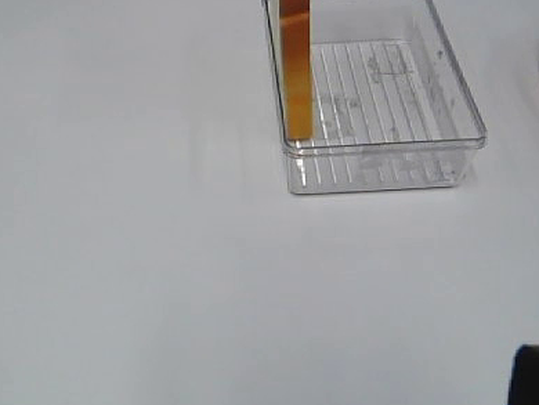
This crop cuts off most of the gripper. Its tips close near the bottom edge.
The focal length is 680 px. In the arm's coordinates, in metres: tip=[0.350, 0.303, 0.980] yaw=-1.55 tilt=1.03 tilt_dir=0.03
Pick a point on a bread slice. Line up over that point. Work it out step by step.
Bread slice: at (288, 10)
Spot straight below the gripper: below the image
Error right in the image ≈ 0.037 m
Error up in the image ≈ 0.327 m
Image right, in the arm's axes = (cos(yaw), sin(yaw)) = (cos(-1.55), sin(-1.55)) = (0.021, -1.000)
Image up, in the arm's axes = (-sin(yaw), cos(yaw)) = (1.000, 0.021)
Move = error right × image right + error up × image up = 0.037 × (0.021, -1.000) + 0.327 × (1.000, 0.021) = (0.328, -0.030) m
Target = tip + move = (0.350, 0.303) + (0.328, -0.030) = (0.678, 0.273) m
Length of the move = √(0.328² + (-0.030)²) = 0.329 m
Already lined up (within 0.02 m)? 0.329 ≥ 0.02, so no
